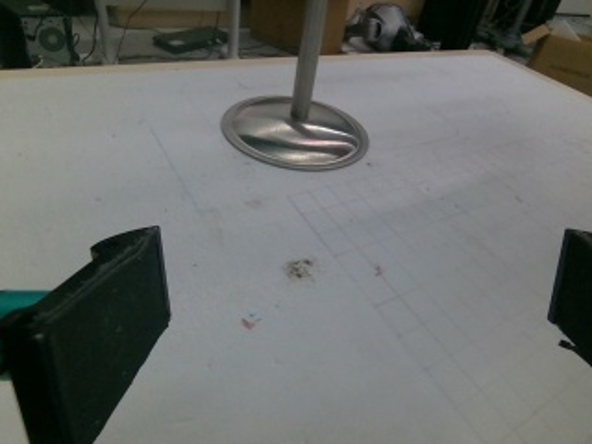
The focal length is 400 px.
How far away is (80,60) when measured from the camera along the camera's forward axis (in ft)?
6.267

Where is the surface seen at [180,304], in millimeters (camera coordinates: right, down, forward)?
(-67, 48, 239)

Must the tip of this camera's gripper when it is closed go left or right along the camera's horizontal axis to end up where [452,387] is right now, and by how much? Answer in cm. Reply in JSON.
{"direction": "right", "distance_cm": 7.1}

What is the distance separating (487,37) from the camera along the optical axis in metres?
3.104

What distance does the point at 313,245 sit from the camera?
0.290m

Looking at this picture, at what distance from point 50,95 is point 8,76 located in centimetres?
6.8

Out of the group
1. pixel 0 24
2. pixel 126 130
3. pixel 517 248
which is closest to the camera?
pixel 517 248

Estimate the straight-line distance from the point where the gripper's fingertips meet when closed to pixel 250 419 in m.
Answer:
0.126

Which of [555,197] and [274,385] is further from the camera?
[555,197]

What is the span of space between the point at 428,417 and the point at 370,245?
0.126 metres

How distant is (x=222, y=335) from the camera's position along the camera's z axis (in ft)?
0.745

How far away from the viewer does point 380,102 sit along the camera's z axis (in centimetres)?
49.8

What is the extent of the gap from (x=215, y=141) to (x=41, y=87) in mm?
191

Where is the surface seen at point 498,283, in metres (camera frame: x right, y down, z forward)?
(0.147, 0.045, 0.283)

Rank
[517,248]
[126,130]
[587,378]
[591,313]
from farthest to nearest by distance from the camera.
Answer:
[126,130]
[517,248]
[587,378]
[591,313]

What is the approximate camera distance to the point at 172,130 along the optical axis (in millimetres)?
385

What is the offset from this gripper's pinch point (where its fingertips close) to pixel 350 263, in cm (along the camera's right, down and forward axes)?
(2.2, 2.2, 16.8)

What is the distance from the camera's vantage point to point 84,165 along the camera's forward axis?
327 mm

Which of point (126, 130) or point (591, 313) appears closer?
point (591, 313)

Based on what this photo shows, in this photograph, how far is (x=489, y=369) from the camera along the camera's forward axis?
0.229 meters

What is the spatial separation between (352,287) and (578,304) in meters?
0.185

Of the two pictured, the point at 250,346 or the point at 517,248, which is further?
the point at 517,248

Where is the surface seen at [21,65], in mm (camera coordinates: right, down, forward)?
(-995, -568, 1505)

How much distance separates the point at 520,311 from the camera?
0.265 m

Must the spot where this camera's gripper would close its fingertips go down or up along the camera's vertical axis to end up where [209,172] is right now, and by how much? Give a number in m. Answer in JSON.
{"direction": "up", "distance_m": 0.048}

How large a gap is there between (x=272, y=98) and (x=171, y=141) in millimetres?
135

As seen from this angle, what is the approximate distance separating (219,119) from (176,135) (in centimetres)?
5.4
